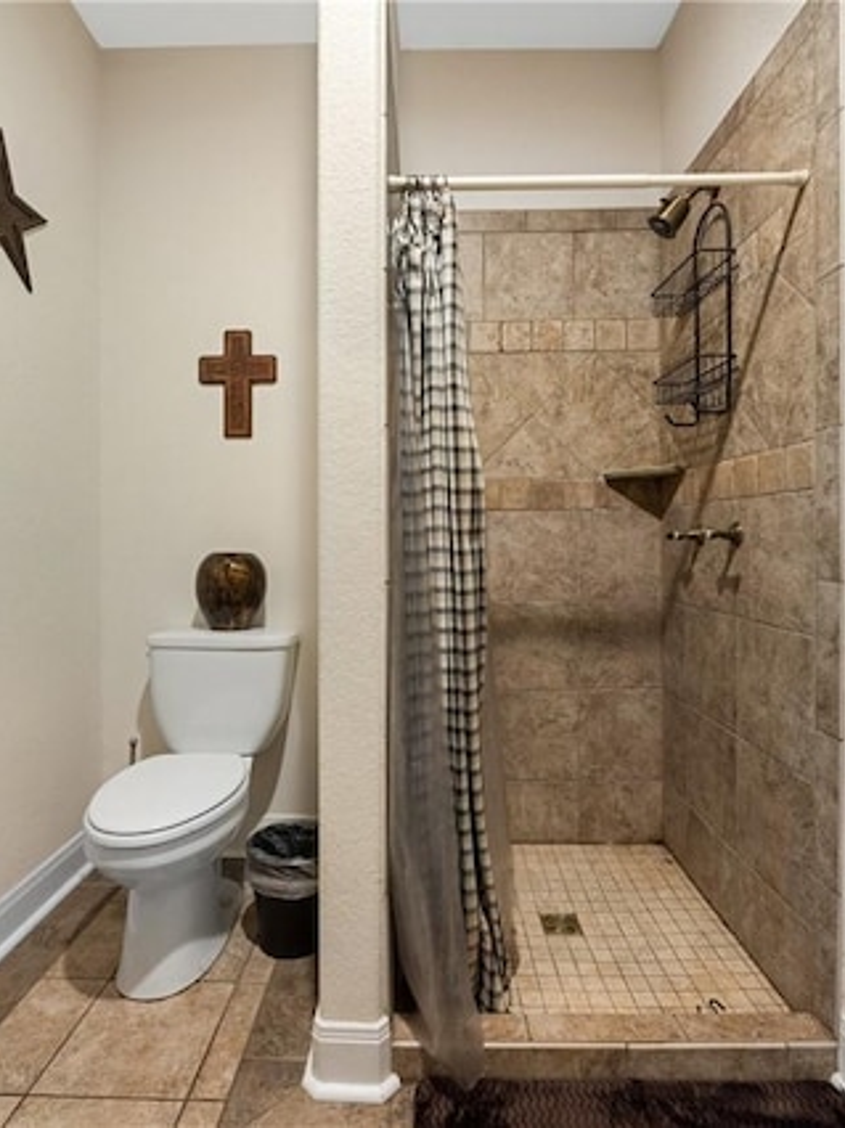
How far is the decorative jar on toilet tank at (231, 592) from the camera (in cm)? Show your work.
Opposite edges: (231, 551), (231, 632)
Actual size ≈ 25.5 cm
Size in the image = 632 − 551 = 81 px
Focal length ≈ 670 px
Depth = focal length × actual size / size in the image = 670 × 25.5 / 81 = 210.9 cm
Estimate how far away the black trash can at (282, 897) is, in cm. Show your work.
Opposite edges: (282, 820), (285, 960)
Actual size ≈ 36.7 cm
Size in the image = √((285 − 282)² + (960 − 820)²) = 140 px
Depth = focal length × actual size / size in the image = 670 × 36.7 / 140 = 175.6 cm
